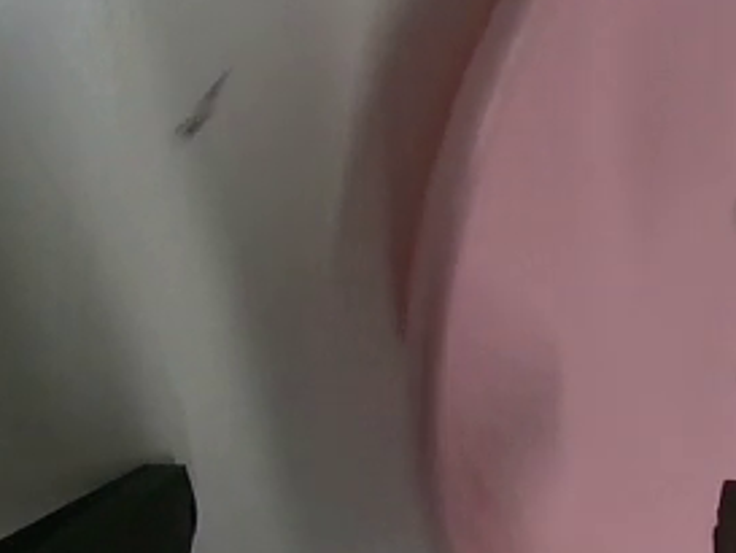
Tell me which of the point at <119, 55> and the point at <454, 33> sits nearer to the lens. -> point at <119, 55>
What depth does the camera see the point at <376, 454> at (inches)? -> 6.7
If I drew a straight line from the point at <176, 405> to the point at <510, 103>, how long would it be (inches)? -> 2.5
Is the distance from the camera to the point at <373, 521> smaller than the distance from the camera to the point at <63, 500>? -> No
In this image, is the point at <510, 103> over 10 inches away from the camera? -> No
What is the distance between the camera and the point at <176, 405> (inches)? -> 5.9
